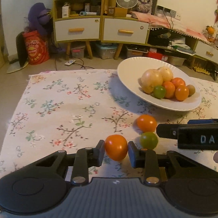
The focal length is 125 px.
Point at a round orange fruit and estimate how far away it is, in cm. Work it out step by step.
Pixel: (116, 147)
Edges: (116, 134), (116, 161)
Size in the image = 161 - 134 = 27 px
Actual size ≈ 3.4 cm
Distance from the camera = focal length · actual size / size in the image = 125 · 3.4 / 27 = 15.7 cm
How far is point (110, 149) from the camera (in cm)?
14.6
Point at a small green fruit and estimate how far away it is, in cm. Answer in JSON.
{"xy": [148, 140], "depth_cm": 18.1}
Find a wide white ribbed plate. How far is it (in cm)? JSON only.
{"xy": [130, 67], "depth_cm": 29.5}
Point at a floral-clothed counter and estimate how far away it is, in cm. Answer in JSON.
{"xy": [61, 109], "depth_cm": 22.1}
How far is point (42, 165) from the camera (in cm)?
7.2
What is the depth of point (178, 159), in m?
0.083
